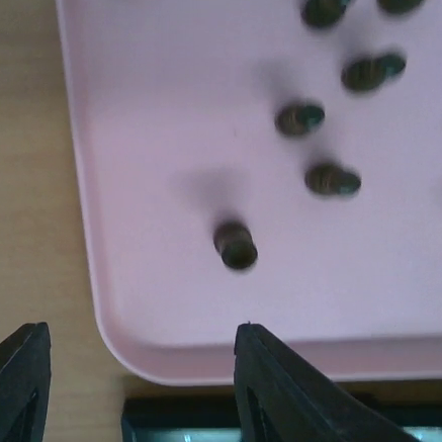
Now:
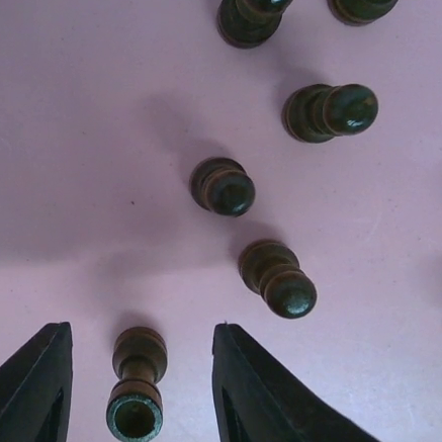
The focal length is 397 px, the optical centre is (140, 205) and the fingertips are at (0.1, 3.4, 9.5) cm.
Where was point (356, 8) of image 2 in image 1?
[395, 8]
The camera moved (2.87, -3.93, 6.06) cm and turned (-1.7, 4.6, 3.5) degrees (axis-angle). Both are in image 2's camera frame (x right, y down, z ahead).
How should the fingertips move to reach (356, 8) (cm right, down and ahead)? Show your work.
Same point in image 1: (395, 8)
Lens distortion: too large to triangulate
Estimated depth ≈ 9.8 cm
Right of the camera = (x - centre x) * depth / focal length = (356 - 140) * 9.8 / 397 = 5.3 cm
Down from the camera = (y - centre y) * depth / focal length = (8 - 205) * 9.8 / 397 = -4.9 cm
From the fingertips = (right, down, depth) - fingertips = (5.3, -4.9, 9.8) - (0.1, 3.4, 9.5) = (5.2, -8.3, 0.3) cm
Between the fingers? no
